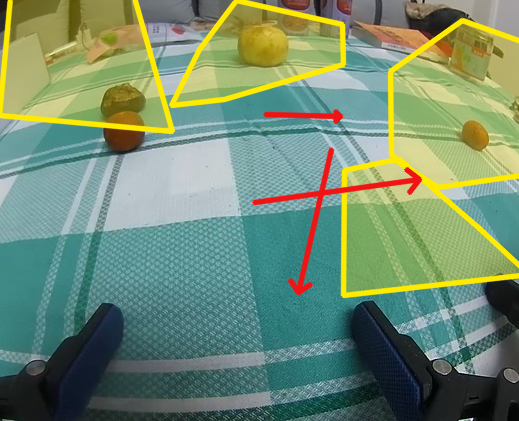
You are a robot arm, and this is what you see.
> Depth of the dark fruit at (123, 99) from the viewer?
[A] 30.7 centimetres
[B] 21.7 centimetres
[B]
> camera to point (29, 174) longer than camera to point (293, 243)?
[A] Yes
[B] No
[A]
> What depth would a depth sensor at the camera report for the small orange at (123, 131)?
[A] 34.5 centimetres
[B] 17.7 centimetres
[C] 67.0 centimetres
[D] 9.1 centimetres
[B]
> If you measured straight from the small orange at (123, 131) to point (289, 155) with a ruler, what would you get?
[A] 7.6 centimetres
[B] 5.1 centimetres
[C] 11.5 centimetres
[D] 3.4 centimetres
[C]
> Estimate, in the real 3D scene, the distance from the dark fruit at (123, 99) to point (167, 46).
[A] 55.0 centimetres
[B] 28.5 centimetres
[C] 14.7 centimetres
[B]
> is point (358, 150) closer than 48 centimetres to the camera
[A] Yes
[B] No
[A]
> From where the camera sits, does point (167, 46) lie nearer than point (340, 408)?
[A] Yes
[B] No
[B]
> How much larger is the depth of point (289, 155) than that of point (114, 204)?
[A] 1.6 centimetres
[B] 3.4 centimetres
[B]
